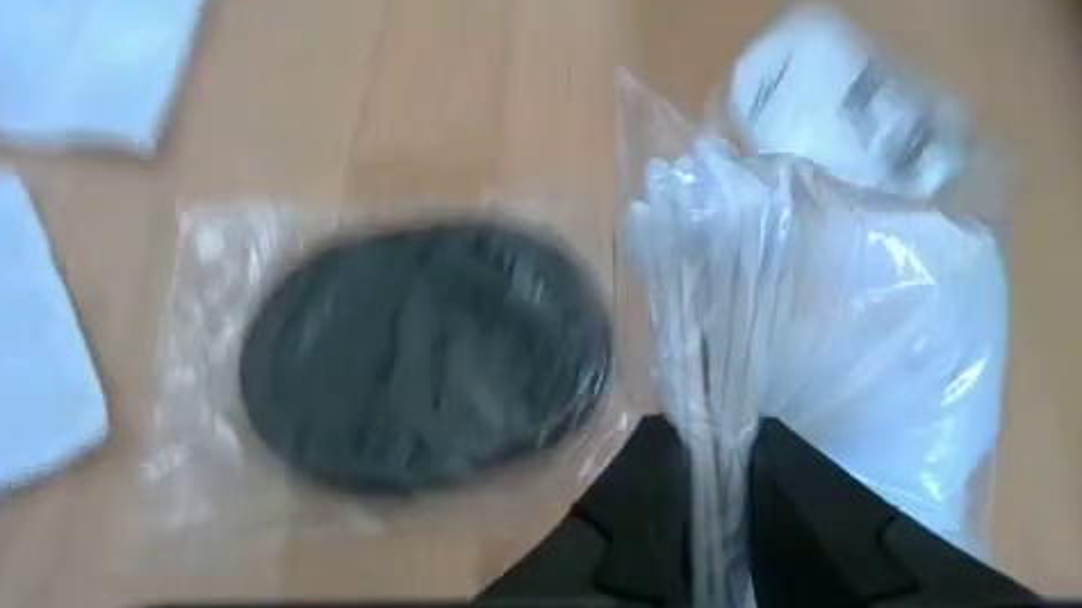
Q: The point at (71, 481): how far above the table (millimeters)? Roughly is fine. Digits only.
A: 0
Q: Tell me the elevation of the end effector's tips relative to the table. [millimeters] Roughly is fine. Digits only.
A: 99
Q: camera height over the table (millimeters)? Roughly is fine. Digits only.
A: 200
